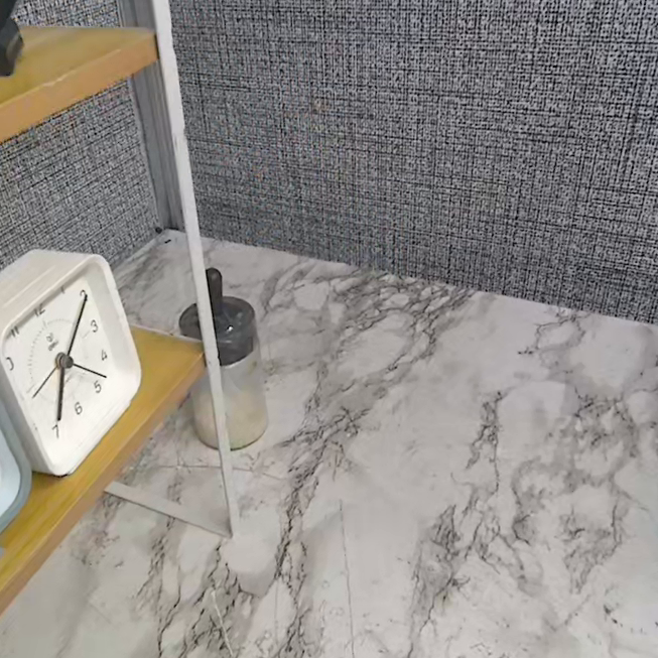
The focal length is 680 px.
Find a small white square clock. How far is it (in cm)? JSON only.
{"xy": [45, 323], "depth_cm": 32.5}
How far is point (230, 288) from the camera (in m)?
0.76
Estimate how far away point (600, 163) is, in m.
0.69
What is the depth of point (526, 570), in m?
0.46
